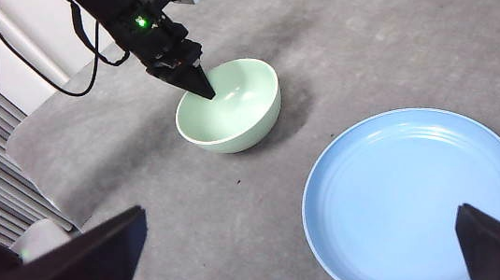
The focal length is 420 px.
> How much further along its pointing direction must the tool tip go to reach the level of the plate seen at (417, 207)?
Something like 0.233m.
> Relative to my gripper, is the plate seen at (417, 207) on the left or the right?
Right, that's it.
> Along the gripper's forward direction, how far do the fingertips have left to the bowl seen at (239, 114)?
Something like 0.421m.
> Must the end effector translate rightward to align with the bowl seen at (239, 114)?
no
